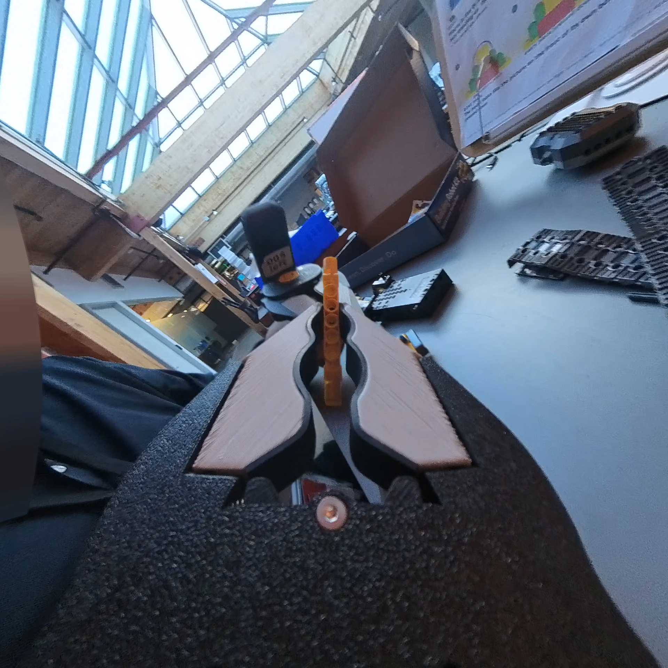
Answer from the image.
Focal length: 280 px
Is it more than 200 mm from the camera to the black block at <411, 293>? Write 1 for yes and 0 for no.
1

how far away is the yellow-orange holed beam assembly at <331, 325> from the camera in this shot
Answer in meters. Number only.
0.131

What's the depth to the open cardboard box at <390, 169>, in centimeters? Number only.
65.5

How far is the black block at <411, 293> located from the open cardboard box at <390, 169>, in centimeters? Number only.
46.1

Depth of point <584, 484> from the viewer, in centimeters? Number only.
12.8

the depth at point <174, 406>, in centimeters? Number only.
39.9

